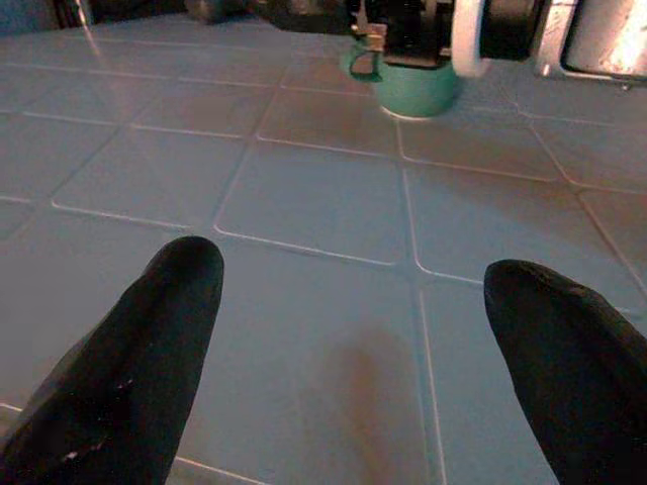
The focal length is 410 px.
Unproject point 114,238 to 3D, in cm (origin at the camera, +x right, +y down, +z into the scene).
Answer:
(-10.8, -0.1, 20.8)

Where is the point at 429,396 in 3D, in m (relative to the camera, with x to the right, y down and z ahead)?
(0.035, 0.054, 0.141)

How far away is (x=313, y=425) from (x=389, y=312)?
56 mm

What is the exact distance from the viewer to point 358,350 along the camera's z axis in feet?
0.51

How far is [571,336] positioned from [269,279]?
0.437 ft

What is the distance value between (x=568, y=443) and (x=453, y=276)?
0.389 ft

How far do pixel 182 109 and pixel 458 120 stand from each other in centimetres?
21.9

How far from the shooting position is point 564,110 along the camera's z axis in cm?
33.5

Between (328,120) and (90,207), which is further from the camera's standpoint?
(328,120)

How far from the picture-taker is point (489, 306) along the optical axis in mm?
100

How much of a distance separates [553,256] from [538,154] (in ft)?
0.35

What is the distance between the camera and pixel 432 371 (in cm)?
14.9

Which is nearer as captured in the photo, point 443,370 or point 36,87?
point 443,370

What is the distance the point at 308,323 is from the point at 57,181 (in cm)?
19.3

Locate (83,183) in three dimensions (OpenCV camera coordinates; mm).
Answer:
(-148, -34, 248)

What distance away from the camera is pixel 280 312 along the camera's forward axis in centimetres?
17.0

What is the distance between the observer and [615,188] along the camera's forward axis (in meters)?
0.24

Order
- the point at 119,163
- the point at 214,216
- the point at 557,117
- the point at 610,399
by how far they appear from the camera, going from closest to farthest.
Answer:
1. the point at 610,399
2. the point at 214,216
3. the point at 119,163
4. the point at 557,117

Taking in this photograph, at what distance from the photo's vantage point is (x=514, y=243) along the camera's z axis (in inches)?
8.03

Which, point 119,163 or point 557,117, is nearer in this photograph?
point 119,163

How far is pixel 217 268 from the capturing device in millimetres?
99

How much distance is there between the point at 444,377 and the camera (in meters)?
0.15

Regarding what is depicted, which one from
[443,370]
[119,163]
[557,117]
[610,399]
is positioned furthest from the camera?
[557,117]
